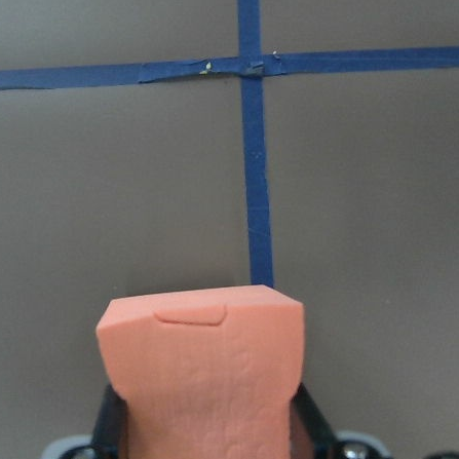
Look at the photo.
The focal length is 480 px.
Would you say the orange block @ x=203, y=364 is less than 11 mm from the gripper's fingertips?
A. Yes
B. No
B
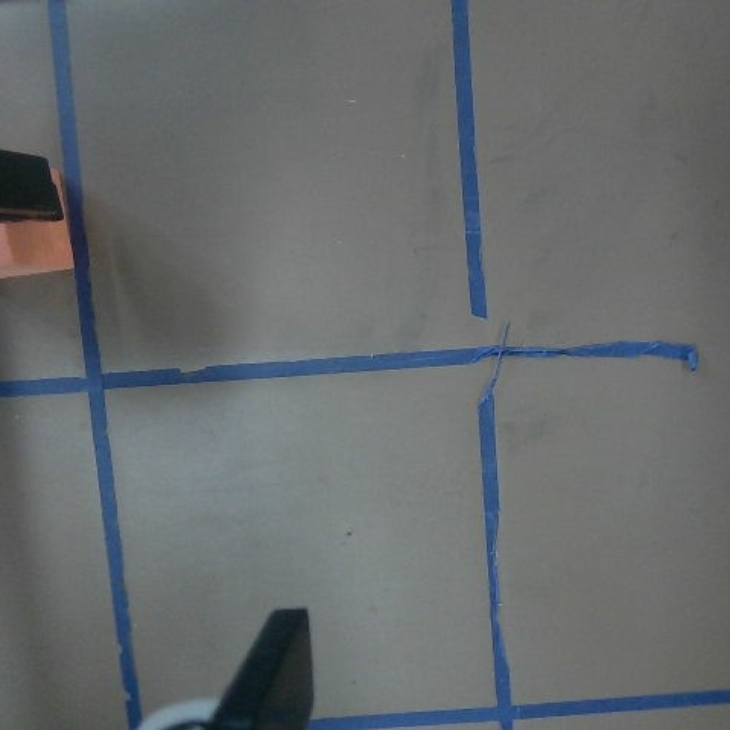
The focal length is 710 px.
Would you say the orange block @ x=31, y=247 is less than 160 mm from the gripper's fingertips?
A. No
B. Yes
A
